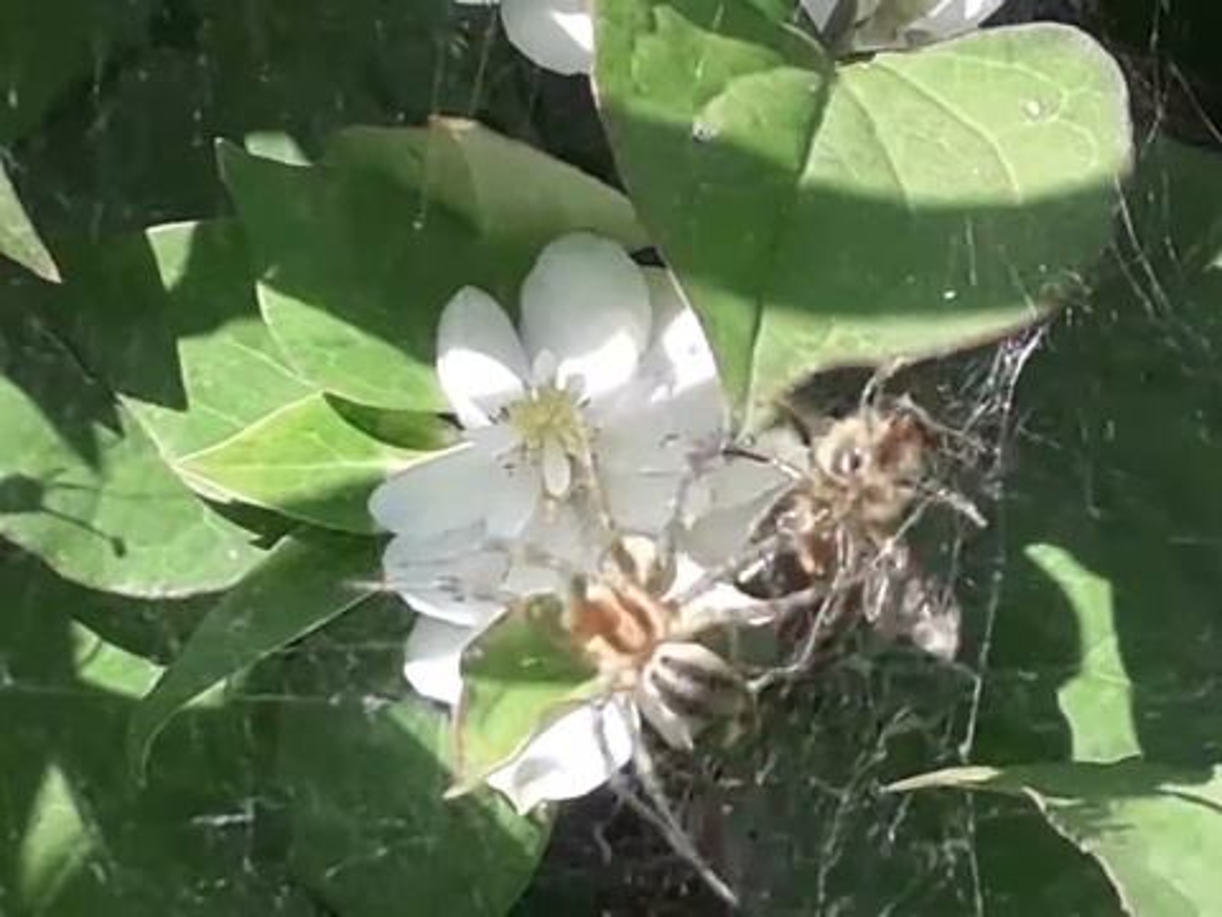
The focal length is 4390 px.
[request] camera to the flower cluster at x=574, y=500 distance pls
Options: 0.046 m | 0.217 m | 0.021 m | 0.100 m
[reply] 0.217 m
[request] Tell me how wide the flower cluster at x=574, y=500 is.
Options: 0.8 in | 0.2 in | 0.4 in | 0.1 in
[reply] 0.8 in
